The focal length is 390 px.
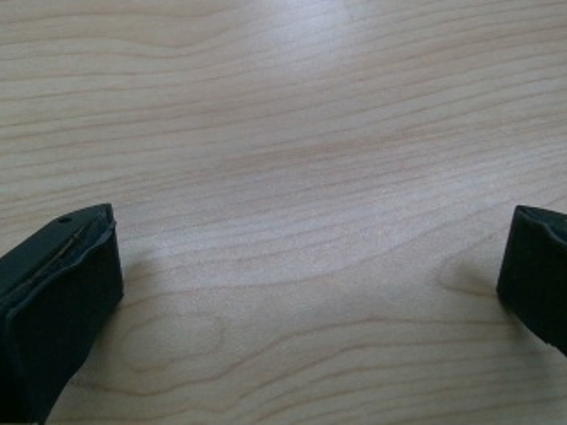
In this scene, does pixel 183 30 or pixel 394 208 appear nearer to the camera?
pixel 394 208

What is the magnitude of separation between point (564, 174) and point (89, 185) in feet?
0.45

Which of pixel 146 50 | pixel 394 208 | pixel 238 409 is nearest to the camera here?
pixel 238 409

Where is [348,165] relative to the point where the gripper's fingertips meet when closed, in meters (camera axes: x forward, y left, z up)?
(0.001, -0.013, 0.016)

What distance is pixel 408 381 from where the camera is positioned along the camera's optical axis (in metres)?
0.09

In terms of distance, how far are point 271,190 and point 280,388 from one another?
51 mm

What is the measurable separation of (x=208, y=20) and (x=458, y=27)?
8.8cm

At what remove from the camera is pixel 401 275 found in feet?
0.33

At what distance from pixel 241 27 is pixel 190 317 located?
0.326ft

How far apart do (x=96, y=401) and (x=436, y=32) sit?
151mm

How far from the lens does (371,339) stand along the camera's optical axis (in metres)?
0.09

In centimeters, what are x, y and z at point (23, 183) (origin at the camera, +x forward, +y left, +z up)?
(10.7, 7.5, 0.8)

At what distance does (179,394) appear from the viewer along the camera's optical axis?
87mm

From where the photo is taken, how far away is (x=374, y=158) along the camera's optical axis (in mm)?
114

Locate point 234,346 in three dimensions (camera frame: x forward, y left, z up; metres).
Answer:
(0.092, 0.012, -0.032)

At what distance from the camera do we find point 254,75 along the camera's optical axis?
4.92 inches

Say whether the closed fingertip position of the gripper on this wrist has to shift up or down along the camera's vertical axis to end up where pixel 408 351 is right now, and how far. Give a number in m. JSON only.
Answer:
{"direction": "down", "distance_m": 0.031}

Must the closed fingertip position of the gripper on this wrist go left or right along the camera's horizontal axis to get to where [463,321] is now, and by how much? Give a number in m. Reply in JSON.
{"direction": "right", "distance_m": 0.038}

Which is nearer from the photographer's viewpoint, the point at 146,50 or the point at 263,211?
the point at 263,211

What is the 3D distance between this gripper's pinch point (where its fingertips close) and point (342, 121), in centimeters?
3.3

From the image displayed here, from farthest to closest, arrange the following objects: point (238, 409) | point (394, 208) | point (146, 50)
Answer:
point (146, 50)
point (394, 208)
point (238, 409)

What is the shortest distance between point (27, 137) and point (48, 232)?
62mm

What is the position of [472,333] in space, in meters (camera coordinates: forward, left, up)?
(0.094, -0.046, -0.029)

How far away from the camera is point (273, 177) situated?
110mm

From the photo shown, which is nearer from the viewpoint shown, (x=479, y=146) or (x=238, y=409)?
(x=238, y=409)

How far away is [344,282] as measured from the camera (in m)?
0.10

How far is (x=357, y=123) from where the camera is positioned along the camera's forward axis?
119 mm
